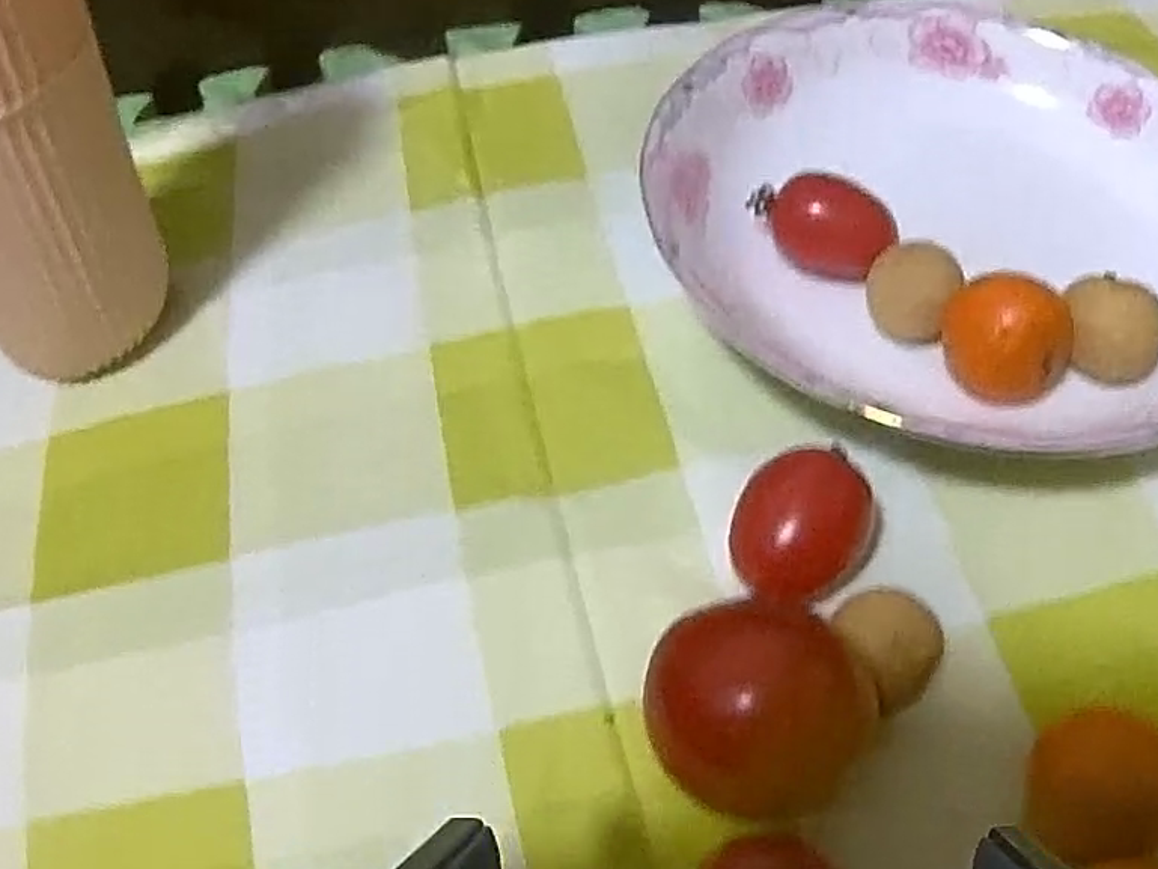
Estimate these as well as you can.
Say someone nudges the red cherry tomato @ (801,526) straight toward the middle of the picture. Would it slide right or left?
left
Suppose the red cherry tomato @ (801,526) and a cup placed at the exact middle of the image trade positions. Which way does the red cherry tomato @ (801,526) travel, left or right?
left
If pixel rows were numbered from the bottom of the photo upward, which of the red cherry tomato @ (801,526) or the orange @ (1002,329) would sit on a higher-numbered row?
the orange
In OpenGL-style texture coordinates with v = 0 at the bottom of the image, which has the greater v, the red cherry tomato @ (801,526) or the orange @ (1002,329)?
the orange
Should someone behind the camera, looking the same way, grab the orange @ (1002,329) with their left or right hand if they want to reach across their body?
left
